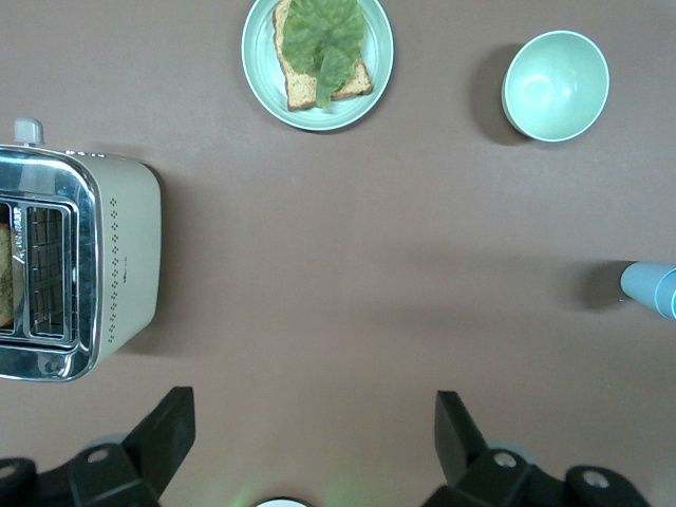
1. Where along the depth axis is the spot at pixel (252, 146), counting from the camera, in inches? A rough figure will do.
23 in
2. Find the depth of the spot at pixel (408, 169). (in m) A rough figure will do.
0.59 m
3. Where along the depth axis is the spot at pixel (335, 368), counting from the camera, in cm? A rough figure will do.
64 cm
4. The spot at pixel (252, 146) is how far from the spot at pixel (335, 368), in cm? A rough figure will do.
36 cm
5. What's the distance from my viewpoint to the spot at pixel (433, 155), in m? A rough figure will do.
0.59 m
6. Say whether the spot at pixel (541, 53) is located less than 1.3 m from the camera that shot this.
yes
